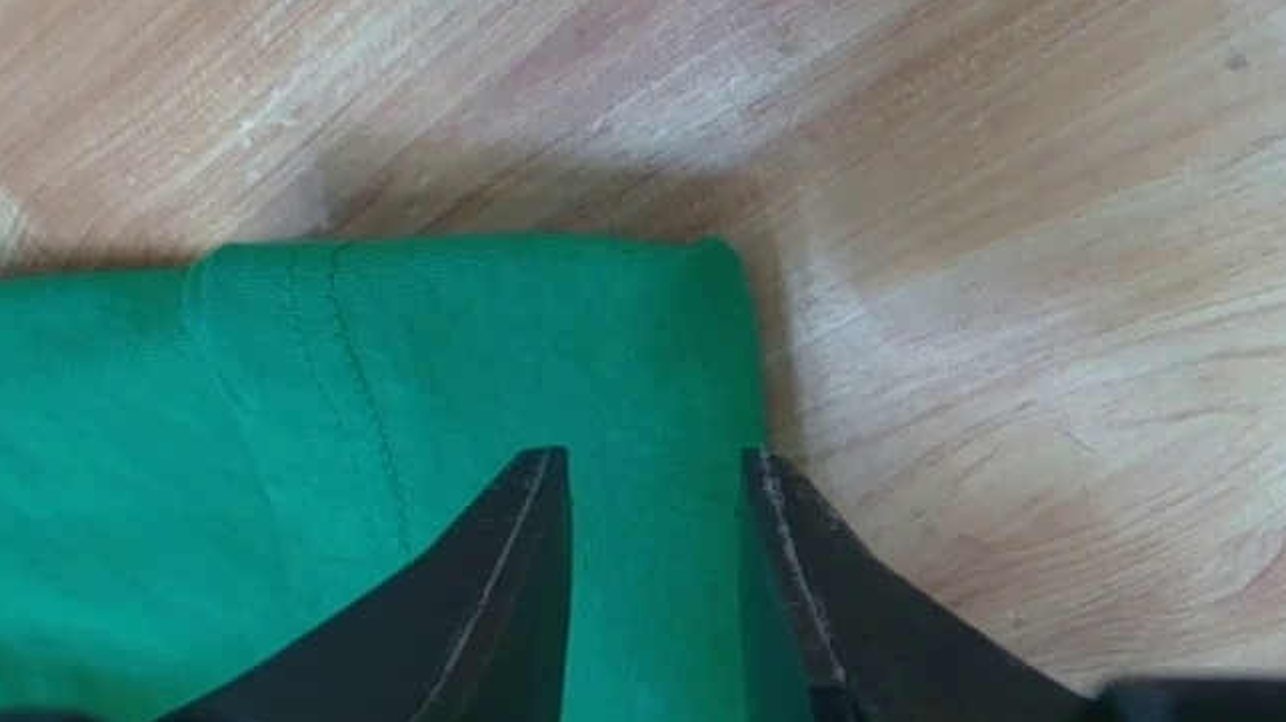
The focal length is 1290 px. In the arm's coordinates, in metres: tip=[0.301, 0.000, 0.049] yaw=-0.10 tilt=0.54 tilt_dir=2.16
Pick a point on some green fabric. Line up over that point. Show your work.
Green fabric: pixel (17, 493)
Spot straight below the gripper: (723, 366)
Error right in the picture ≈ -0.137 m
Error up in the picture ≈ -0.052 m
Picture right, in the arm's axes = (cos(yaw), sin(yaw)) = (cos(-0.10), sin(-0.10)) = (0.995, -0.100)
Picture up, in the arm's axes = (-sin(yaw), cos(yaw)) = (0.100, 0.995)
Move = error right × picture right + error up × picture up = -0.137 × (0.995, -0.100) + (-0.052) × (0.100, 0.995) = (-0.142, -0.038) m
Target = tip + move = (0.301, 0.000) + (-0.142, -0.038) = (0.159, -0.038) m
Length of the move = √((-0.142)² + (-0.038)²) = 0.147 m
Lined up already (within 0.02 m)? 0.147 ≥ 0.02, so no
